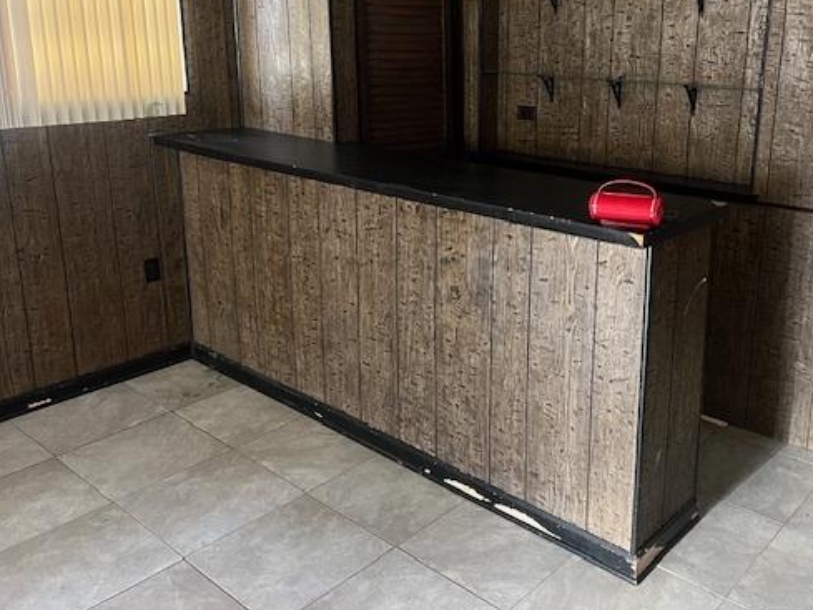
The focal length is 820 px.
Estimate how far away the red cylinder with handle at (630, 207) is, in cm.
224.8
